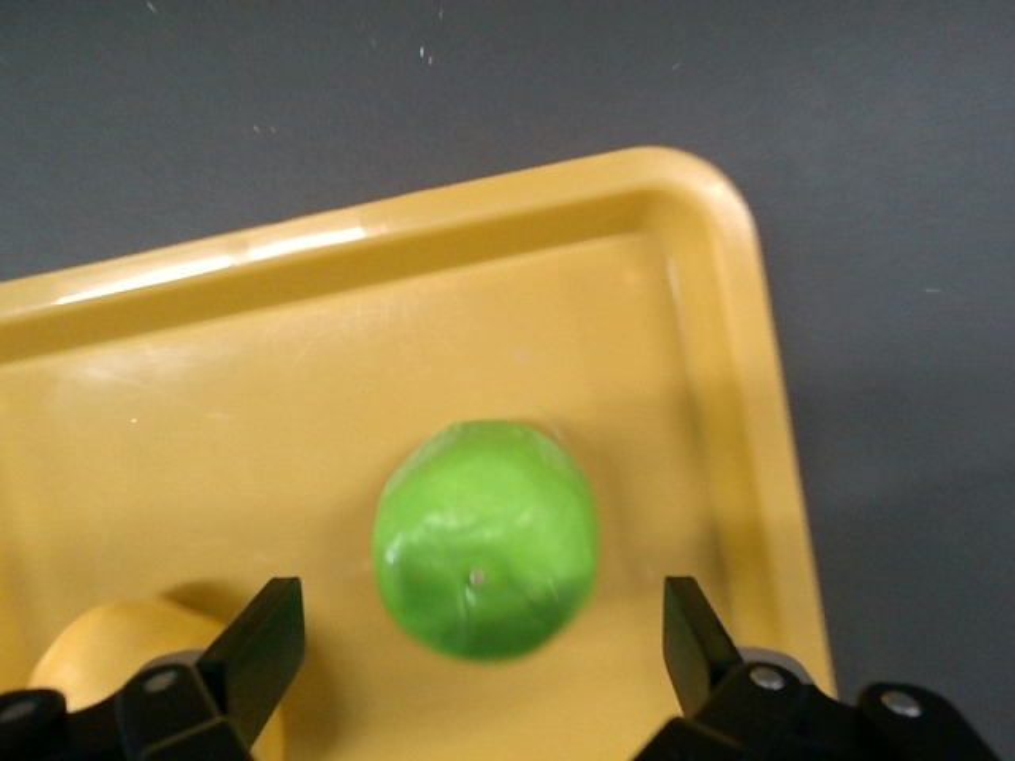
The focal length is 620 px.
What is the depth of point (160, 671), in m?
0.108
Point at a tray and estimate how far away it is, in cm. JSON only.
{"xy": [476, 238], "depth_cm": 22.0}
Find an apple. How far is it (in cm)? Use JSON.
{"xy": [486, 541], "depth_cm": 17.8}
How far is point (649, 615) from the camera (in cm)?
24.9
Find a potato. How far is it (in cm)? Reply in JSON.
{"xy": [113, 660], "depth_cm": 20.2}
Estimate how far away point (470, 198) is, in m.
0.207
